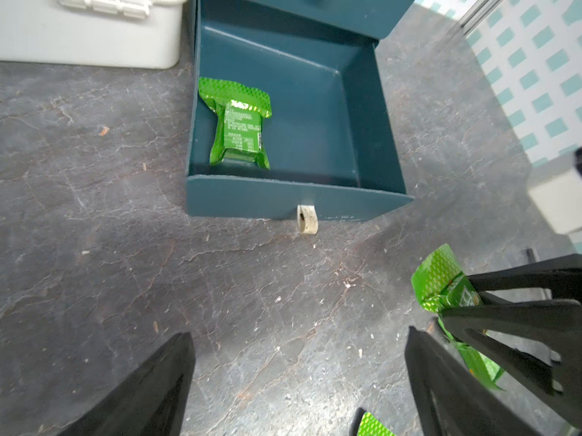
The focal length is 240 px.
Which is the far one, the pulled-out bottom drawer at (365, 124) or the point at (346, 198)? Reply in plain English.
The pulled-out bottom drawer at (365, 124), it's more distant.
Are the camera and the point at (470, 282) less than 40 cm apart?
yes
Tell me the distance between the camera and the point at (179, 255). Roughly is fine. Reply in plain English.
Roughly 19 cm.
